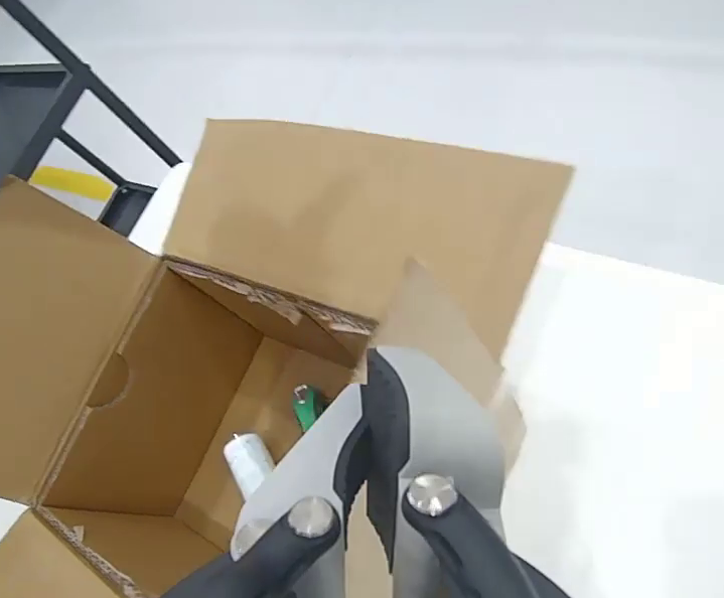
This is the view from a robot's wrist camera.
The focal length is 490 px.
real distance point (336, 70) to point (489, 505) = 187.3 cm
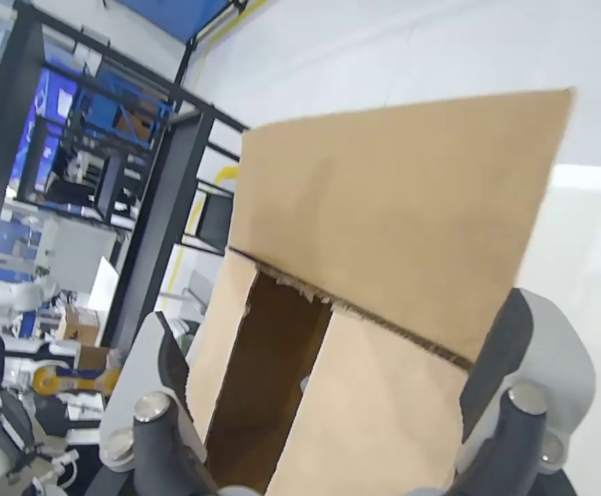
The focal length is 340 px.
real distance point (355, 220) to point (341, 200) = 2.0 cm
